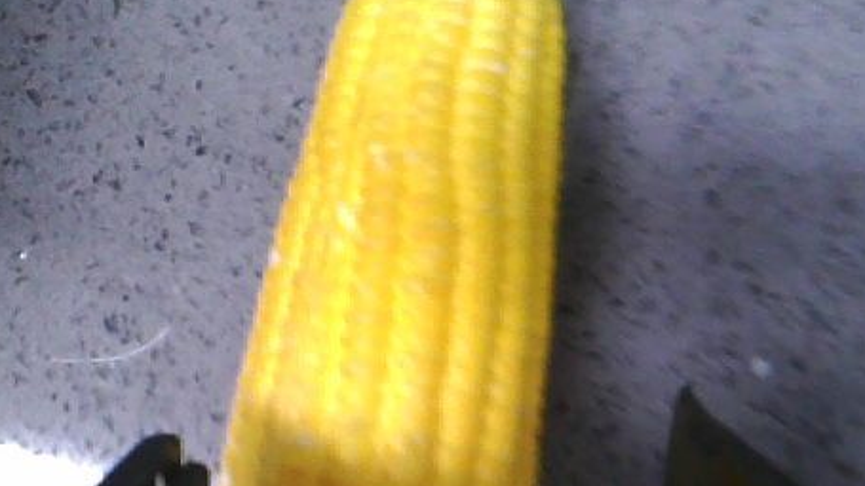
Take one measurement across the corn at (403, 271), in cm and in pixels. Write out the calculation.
True span ≈ 4.5 cm
Edge pixels: (271, 255), (552, 290)
Apparent span = √((552 - 271)² + (290 - 255)²) = 283 px
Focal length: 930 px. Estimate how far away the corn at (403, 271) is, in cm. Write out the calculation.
Distance = focal length · true span / apparent span = 930 · 4.5 / 283 = 14.8 cm
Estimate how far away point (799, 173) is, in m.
0.181
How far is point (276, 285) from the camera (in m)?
0.147
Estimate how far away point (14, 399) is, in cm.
18.4
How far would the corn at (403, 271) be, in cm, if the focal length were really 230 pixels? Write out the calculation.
Distance = focal length · true span / apparent span = 230 · 4.5 / 283 = 3.7 cm
